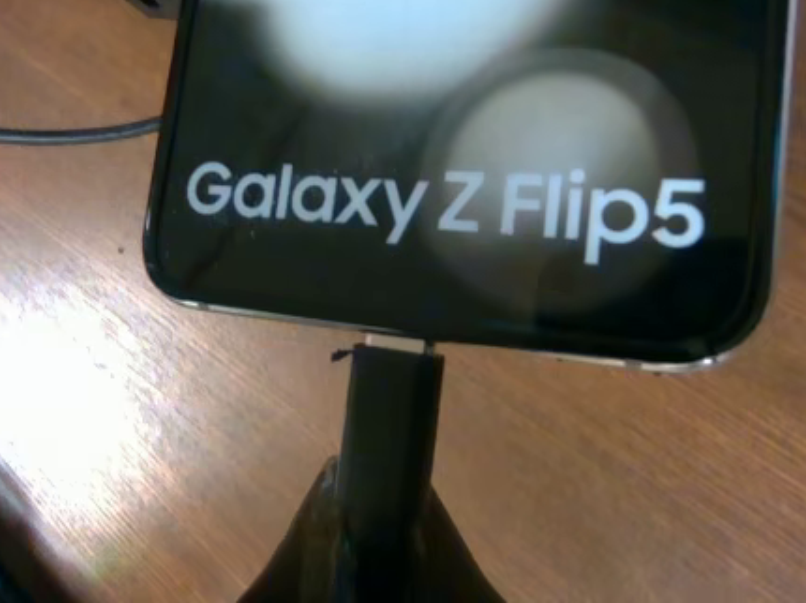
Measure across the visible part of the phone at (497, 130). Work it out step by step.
True size ≈ 7.2 cm
Edges: (165, 103), (781, 154)
Apparent size = √((781 − 165)² + (154 − 103)²) = 618 px
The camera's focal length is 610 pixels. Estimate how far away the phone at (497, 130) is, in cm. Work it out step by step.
Distance = focal length × true size / apparent size = 610 × 7.2 / 618 = 7.1 cm
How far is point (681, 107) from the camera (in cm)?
6.2
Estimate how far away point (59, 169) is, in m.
0.352
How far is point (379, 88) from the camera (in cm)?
7.2
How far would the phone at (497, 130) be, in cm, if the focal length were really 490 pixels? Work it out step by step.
Distance = focal length × true size / apparent size = 490 × 7.2 / 618 = 5.7 cm
